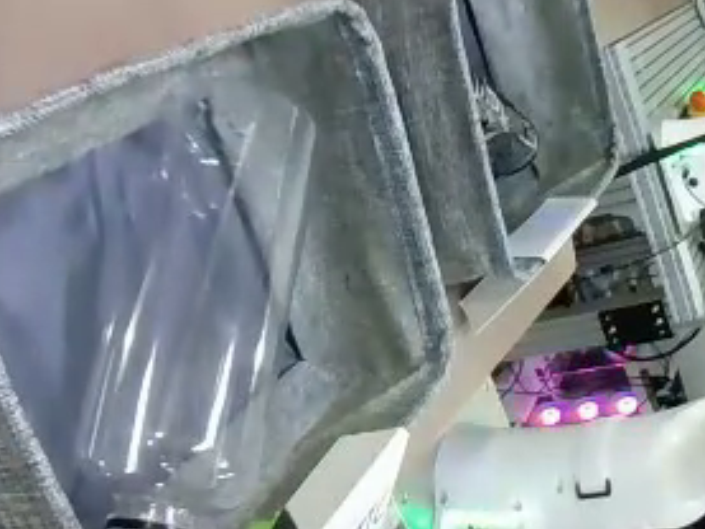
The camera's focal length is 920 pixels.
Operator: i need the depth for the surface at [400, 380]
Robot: 53 cm, roughly.
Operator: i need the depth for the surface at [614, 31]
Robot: 182 cm, roughly.
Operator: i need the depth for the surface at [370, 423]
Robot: 51 cm, roughly.
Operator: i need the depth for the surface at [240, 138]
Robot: 52 cm, roughly.
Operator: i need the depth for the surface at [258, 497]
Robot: 47 cm, roughly.
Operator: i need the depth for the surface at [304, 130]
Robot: 51 cm, roughly.
